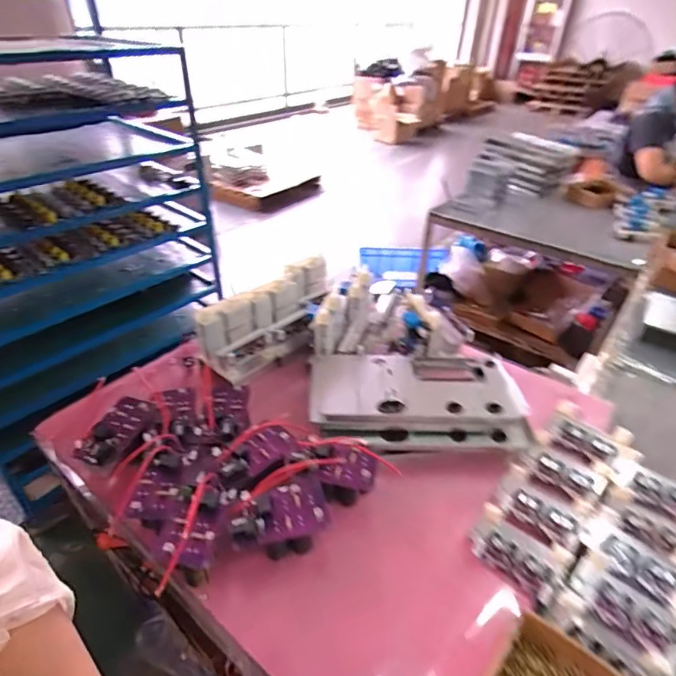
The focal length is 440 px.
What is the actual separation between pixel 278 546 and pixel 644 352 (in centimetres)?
98.4

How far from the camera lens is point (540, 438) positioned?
780 millimetres

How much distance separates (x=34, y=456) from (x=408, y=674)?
4.323 feet

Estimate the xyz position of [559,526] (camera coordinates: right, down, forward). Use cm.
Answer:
(32.9, 28.0, 64.9)

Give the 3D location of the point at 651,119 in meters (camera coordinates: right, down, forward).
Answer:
(1.482, -1.031, 2.141)

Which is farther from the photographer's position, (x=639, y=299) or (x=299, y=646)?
(x=639, y=299)

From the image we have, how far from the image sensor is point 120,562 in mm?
963

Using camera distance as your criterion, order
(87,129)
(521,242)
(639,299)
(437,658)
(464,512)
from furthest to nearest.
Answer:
(521,242) → (87,129) → (639,299) → (464,512) → (437,658)

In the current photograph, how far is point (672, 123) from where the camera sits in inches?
84.27

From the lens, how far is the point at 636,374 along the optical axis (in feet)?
3.378

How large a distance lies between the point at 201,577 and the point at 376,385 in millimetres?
401

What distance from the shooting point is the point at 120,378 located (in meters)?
0.901

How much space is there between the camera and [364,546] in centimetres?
70.0

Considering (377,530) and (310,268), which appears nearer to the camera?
(377,530)

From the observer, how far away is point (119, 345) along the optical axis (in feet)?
4.908

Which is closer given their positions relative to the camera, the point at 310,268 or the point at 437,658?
the point at 437,658

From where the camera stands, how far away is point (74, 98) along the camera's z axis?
1332 millimetres

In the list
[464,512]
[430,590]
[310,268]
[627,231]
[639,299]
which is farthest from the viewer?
[627,231]

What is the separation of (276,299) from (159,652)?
852 mm

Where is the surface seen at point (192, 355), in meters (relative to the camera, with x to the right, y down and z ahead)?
(-0.328, 0.039, 0.980)

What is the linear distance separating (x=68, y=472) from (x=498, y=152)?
6.665 feet

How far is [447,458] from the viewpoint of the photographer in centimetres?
76.6

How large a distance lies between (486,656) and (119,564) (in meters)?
0.808
